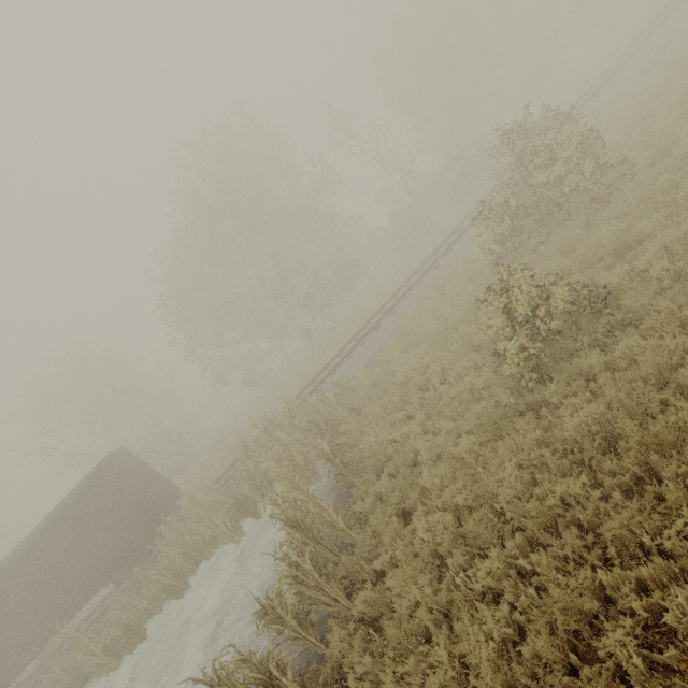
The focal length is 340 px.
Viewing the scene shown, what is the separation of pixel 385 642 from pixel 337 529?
2.65m

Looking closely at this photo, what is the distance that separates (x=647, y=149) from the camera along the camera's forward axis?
10.3 metres

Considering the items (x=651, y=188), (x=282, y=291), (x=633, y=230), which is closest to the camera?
(x=633, y=230)

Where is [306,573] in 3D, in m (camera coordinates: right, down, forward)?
(-0.68, 4.21, 6.32)

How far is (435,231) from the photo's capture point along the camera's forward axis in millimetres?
24219

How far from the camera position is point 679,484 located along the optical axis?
13.8ft

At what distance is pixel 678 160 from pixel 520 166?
3.74m

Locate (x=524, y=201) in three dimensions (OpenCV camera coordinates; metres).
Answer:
(5.82, -4.61, 11.12)

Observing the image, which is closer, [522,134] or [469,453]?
[469,453]

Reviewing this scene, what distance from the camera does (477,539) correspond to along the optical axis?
18.2 feet

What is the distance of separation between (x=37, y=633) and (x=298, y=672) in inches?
675

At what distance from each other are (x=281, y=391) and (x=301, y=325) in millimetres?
5277

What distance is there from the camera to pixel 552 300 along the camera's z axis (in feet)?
21.1

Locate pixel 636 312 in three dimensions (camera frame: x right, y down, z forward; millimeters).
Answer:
(5282, -572, 6203)

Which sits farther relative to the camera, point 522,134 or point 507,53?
point 507,53

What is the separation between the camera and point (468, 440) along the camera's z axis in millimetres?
7141

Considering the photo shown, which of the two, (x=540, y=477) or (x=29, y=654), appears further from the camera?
(x=29, y=654)

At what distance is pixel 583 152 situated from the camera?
10164 mm

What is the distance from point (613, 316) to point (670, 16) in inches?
944

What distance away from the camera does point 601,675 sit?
3.53 m

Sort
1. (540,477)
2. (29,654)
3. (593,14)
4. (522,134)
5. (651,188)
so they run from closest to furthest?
(540,477) → (651,188) → (522,134) → (29,654) → (593,14)

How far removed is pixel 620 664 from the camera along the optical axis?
3.43 metres
